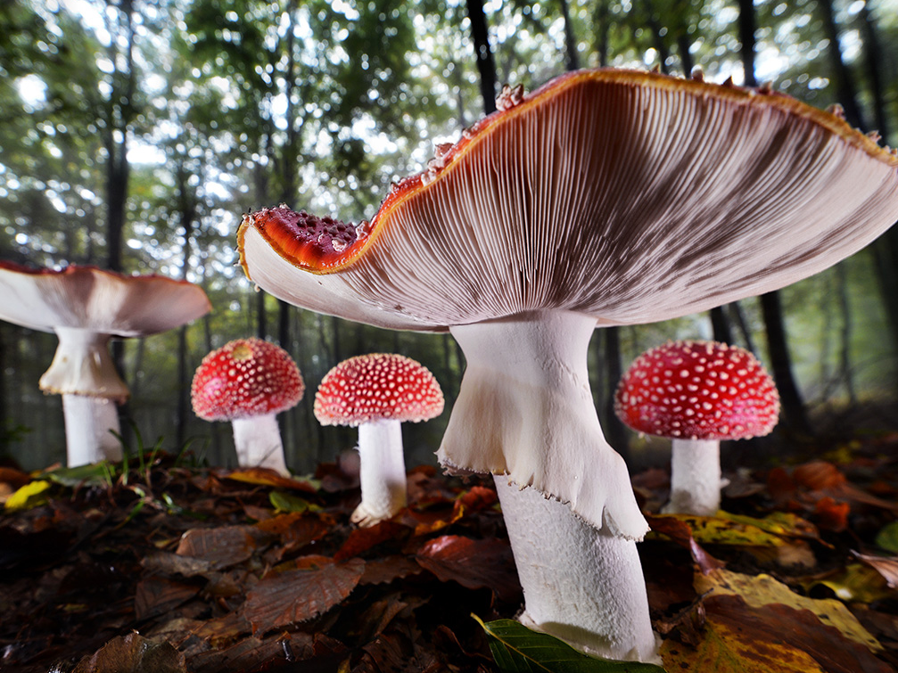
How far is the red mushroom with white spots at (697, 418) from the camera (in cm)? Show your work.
Edge pixels: (697, 341), (697, 515)
Actual size ≈ 7.5 cm
Size in pixels = 515 - 341 = 174 px
Focal length ≈ 440 px
Depth = focal length × actual size / size in pixels = 440 × 7.5 / 174 = 19.0 cm
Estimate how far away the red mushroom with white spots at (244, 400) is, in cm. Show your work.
Edge pixels: (248, 338), (247, 467)
Actual size ≈ 7.2 cm
Size in pixels = √((248 - 247)² + (467 - 338)²) = 129 px
Depth = focal length × actual size / size in pixels = 440 × 7.2 / 129 = 24.6 cm
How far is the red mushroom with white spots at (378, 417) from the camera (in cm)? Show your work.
Edge pixels: (370, 353), (370, 526)
Actual size ≈ 8.1 cm
Size in pixels = 526 - 353 = 173 px
Depth = focal length × actual size / size in pixels = 440 × 8.1 / 173 = 20.6 cm
